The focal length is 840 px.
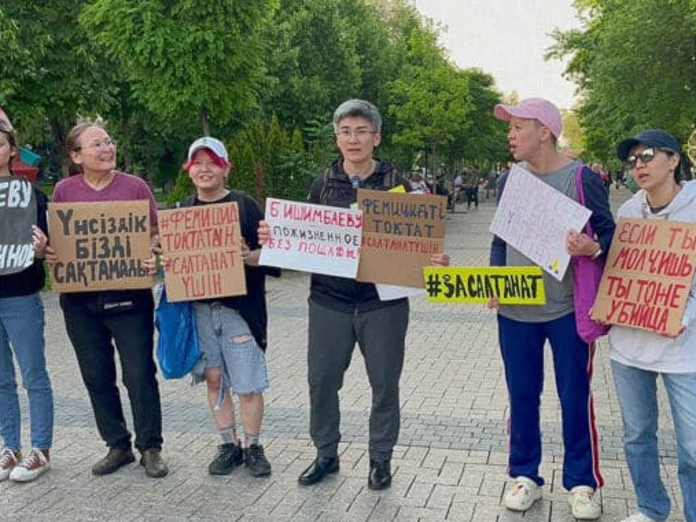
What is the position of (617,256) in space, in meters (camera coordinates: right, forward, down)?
(1.27, 3.93, -0.02)

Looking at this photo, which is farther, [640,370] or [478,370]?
[478,370]

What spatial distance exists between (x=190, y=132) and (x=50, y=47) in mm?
12812

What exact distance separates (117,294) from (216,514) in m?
1.34

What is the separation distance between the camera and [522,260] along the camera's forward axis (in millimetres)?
4219

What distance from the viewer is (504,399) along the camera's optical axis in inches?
258

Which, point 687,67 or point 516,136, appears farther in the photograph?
point 687,67

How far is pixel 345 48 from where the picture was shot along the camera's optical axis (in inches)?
1188

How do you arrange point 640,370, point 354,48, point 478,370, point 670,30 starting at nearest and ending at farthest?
point 640,370 < point 478,370 < point 670,30 < point 354,48

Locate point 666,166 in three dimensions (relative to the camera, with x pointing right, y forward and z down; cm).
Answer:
(142, 370, -42)

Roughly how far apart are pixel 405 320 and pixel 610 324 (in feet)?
3.75

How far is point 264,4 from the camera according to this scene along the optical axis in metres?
15.8

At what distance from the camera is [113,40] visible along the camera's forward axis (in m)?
15.5

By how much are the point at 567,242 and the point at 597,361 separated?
4.55m

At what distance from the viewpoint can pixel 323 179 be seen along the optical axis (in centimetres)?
470

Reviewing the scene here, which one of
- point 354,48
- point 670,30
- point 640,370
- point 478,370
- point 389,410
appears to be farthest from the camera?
point 354,48

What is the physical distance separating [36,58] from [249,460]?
57.3ft

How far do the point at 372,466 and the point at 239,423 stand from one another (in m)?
1.45

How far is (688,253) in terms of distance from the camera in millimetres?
3614

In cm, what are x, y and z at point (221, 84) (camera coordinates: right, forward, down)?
(-238, 1583, -332)

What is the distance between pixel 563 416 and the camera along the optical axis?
4.20 meters

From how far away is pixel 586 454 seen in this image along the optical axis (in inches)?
165
